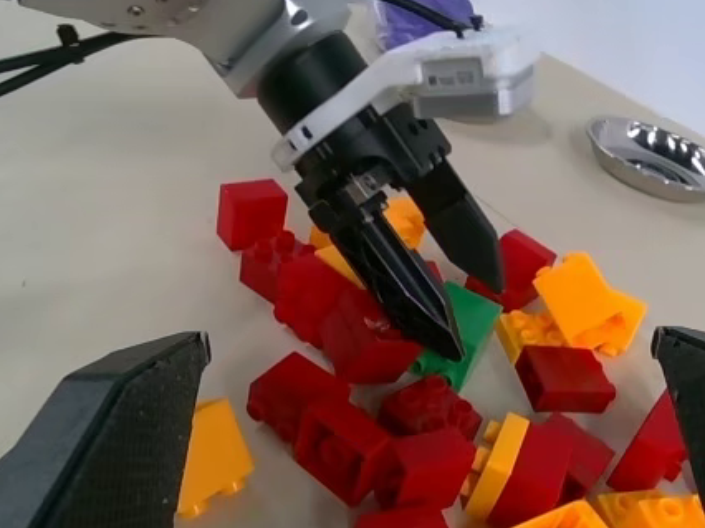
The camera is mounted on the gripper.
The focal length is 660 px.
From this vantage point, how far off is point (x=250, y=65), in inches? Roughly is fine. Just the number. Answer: 10
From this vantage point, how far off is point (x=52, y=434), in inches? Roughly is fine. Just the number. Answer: 3
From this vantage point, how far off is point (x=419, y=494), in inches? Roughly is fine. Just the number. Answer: 9
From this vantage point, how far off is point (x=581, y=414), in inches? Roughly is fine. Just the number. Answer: 12
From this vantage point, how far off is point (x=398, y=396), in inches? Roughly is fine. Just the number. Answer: 10
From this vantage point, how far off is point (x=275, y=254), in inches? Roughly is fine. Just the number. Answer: 13
